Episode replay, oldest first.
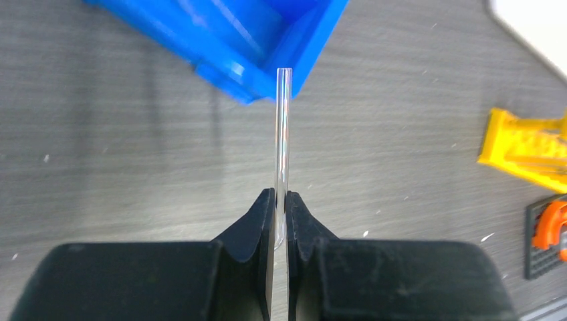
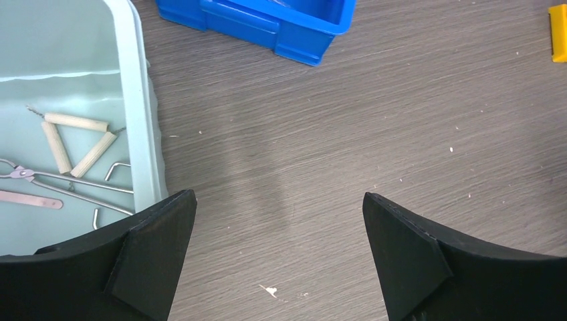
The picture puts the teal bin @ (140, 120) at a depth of 169 millimeters.
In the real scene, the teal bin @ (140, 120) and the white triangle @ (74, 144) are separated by 178 millimeters, point to point.
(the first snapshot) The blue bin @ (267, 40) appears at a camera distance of 259 millimeters.
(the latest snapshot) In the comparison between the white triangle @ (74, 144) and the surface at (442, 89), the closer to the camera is the white triangle @ (74, 144).
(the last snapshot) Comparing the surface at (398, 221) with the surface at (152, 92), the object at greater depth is the surface at (152, 92).
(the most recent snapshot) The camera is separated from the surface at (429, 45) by 372 millimeters.
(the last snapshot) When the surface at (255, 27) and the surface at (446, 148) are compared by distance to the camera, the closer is the surface at (255, 27).
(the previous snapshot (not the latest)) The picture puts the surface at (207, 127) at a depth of 250 millimeters.
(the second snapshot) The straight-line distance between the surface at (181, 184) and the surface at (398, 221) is 254 millimeters.
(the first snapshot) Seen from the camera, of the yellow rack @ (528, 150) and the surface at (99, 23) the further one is the yellow rack @ (528, 150).
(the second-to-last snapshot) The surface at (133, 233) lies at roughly 234 millimeters from the camera.
